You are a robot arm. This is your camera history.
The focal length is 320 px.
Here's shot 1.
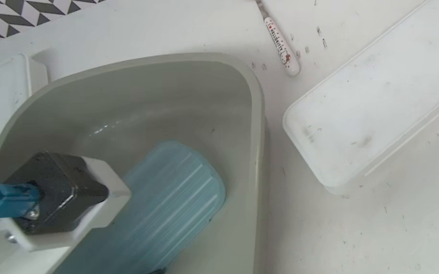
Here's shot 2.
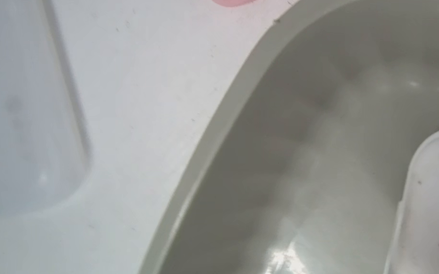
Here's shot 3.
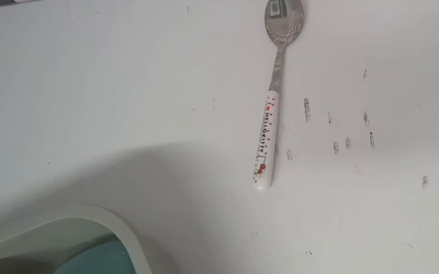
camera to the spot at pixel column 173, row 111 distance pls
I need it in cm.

33.5 cm.

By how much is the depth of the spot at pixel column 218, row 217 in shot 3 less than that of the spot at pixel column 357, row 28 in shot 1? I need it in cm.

4.6 cm.

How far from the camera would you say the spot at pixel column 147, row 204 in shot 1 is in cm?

31.5 cm.

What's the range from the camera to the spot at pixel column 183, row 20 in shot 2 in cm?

19.6 cm.

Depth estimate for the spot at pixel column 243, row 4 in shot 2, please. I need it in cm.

17.5 cm.

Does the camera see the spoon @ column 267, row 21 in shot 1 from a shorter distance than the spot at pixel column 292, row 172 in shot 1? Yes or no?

No.

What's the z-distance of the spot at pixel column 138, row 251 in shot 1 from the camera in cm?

31.0 cm.

